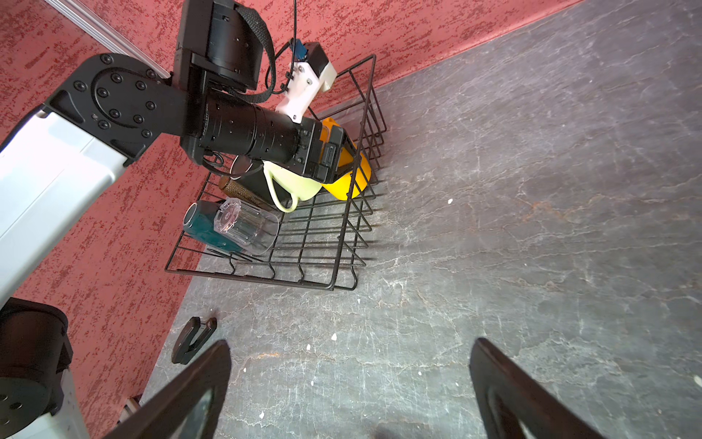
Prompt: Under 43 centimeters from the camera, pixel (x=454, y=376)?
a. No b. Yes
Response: b

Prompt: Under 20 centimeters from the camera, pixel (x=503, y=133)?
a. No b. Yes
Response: a

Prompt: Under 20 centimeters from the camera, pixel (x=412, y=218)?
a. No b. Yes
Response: a

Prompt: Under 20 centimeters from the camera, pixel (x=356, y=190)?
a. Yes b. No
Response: b

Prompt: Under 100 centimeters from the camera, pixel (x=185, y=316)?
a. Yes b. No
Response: a

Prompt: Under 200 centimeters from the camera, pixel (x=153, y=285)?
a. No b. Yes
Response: b

